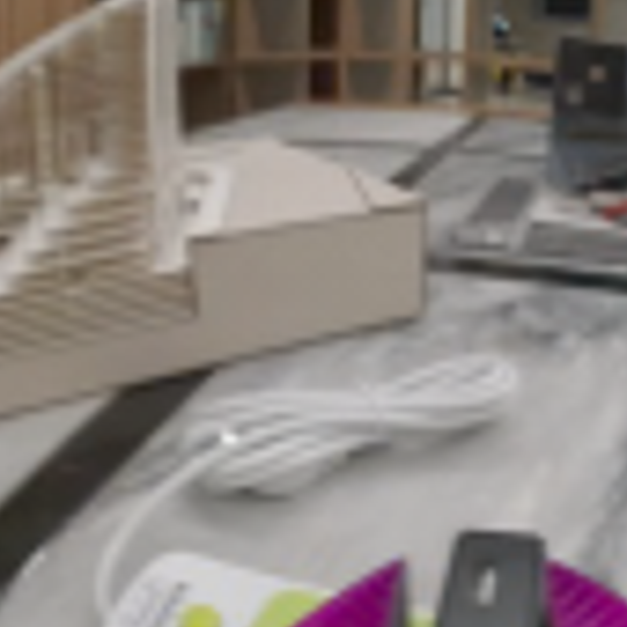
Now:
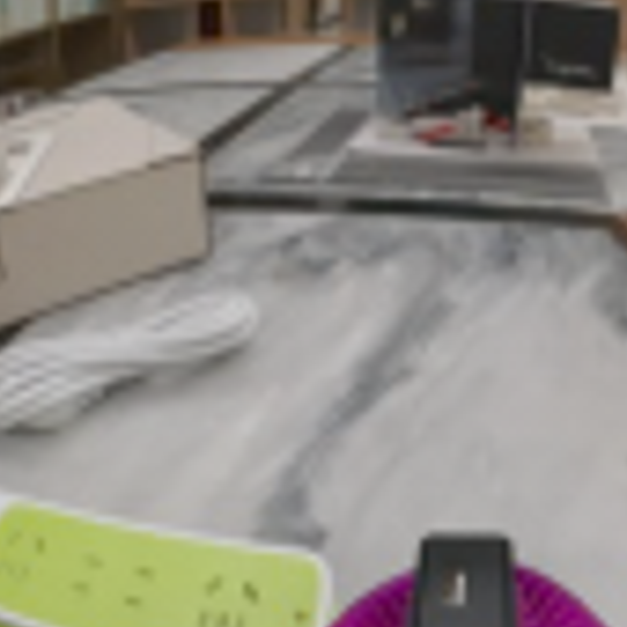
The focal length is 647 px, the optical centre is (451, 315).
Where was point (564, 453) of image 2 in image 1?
out of view
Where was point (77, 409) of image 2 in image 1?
[317, 474]
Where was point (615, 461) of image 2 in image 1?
out of view
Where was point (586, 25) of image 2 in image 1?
out of view
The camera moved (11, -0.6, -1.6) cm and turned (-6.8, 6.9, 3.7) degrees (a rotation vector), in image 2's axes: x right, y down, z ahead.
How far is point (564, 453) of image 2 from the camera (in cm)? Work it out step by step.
In image 1: out of view, so can't triangulate
Estimated depth ≈ 31.6 cm
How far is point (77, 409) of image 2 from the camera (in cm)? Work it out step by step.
In image 1: (317, 474)
Lens distortion: too large to triangulate
Estimated depth ≈ 31.2 cm
